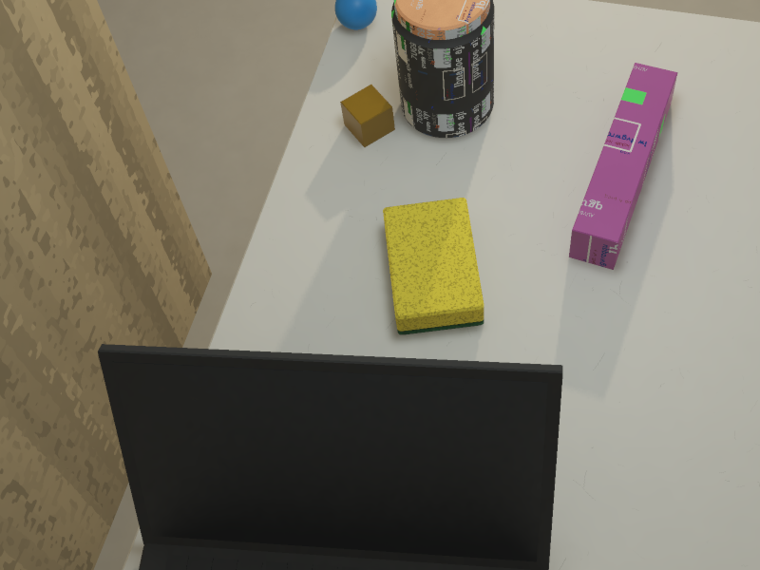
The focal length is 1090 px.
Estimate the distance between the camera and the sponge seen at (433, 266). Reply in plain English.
That's 91.4 cm.
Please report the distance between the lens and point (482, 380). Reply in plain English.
Roughly 69.9 cm.
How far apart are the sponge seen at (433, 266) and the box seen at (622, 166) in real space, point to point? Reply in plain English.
Estimated: 18.5 cm.
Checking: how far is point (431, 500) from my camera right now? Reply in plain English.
That's 76.7 cm.
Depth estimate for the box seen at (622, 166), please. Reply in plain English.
That's 93.3 cm.
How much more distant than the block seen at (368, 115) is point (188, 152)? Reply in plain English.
It's 100.5 cm deeper.
